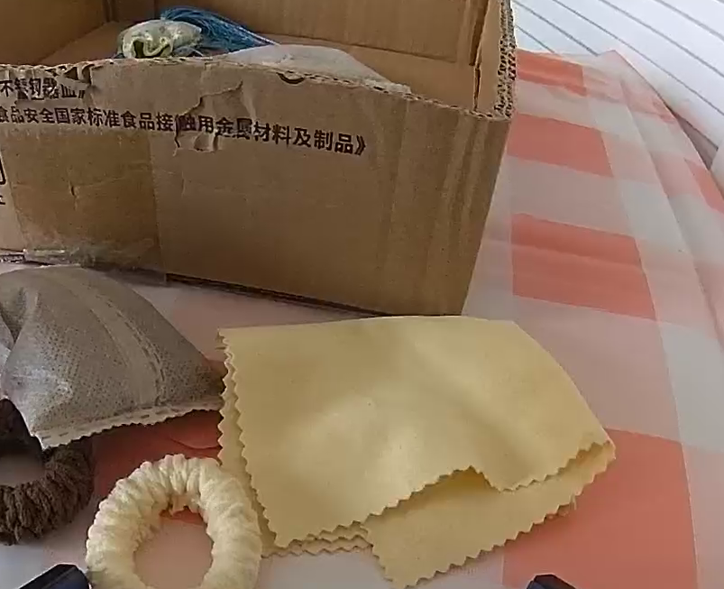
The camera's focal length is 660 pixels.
Depth to the point at (112, 378), please. Round it. Say it as you would aloud.

Fifteen centimetres.

What is the direct line distance between the point at (112, 378) and the point at (87, 67)? Round it. Say it as you would aloud.

Nine centimetres.

Report the point-to-point distance between the point at (43, 270) and the point at (159, 396). Round it. Say it as you would aloud.

Six centimetres.

From this vantage point, how far off is the point at (87, 67)? Round it. Say it as you would aloud.

Seventeen centimetres.

What's the camera depth reading for the point at (254, 390)? Round it. Say it as you would aloud.

Seventeen centimetres.

From this vantage point, how far off is the point at (435, 326)? Round it. Say it as you would aloud.

Twenty centimetres.

